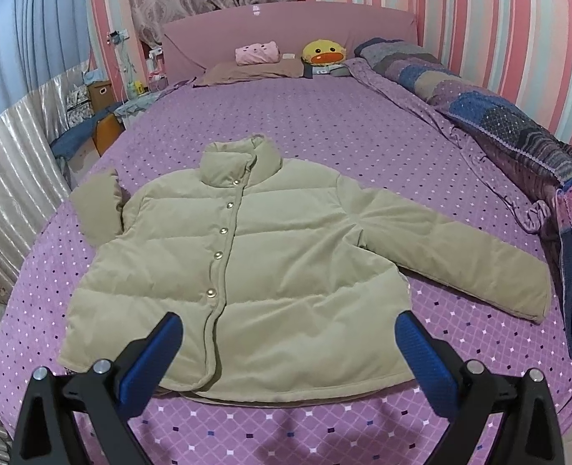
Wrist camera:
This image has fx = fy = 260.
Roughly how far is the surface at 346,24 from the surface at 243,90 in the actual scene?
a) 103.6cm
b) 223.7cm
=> a
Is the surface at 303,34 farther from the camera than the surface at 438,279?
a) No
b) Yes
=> b
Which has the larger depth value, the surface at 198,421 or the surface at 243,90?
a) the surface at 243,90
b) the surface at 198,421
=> a
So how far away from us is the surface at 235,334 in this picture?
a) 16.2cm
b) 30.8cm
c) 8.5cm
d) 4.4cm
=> b
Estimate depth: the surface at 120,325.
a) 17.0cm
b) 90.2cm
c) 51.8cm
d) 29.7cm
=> d
